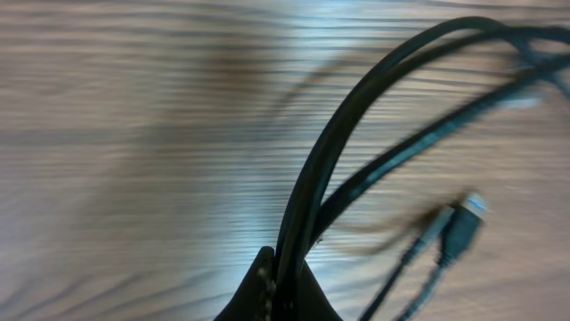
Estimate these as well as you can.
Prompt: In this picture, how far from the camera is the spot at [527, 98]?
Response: 15.2 centimeters

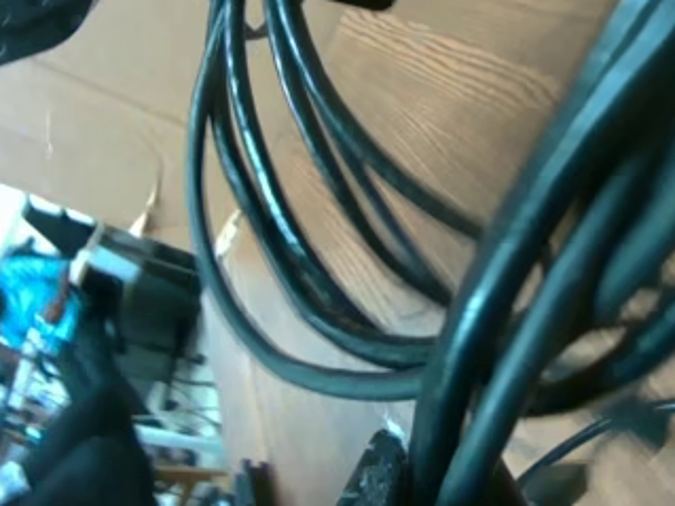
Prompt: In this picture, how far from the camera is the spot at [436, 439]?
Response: 7.9 centimeters

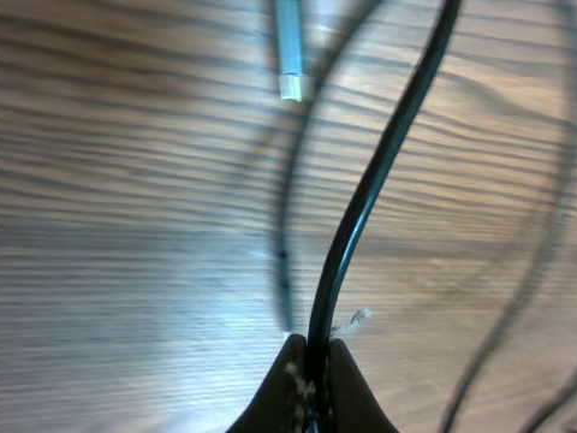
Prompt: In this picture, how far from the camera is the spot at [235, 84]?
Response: 12.4 centimeters

